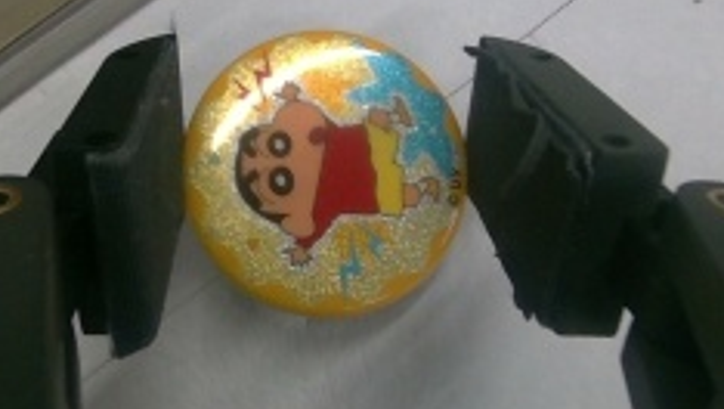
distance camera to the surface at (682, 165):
0.13 m
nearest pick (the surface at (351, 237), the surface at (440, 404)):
The surface at (351, 237)
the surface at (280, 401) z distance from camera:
0.11 m
